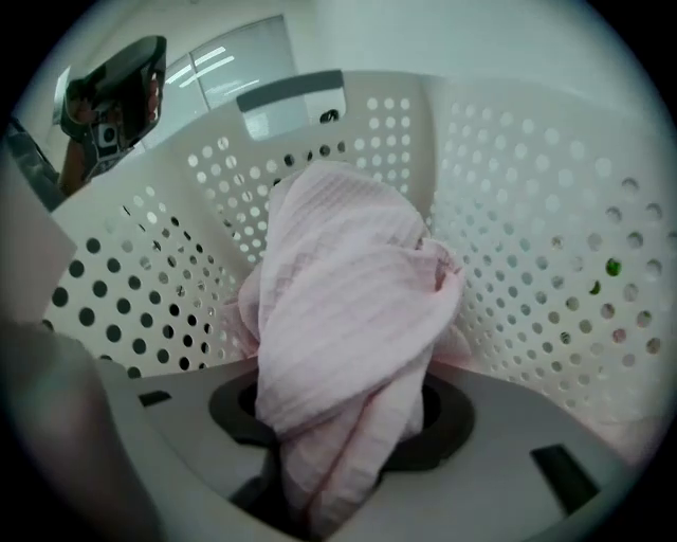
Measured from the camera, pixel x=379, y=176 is 5.6 inches away.
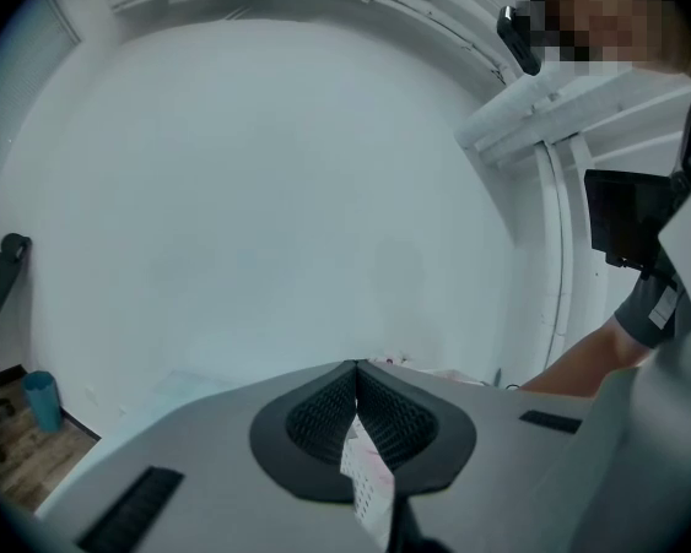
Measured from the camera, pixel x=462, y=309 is 29.2 inches away.
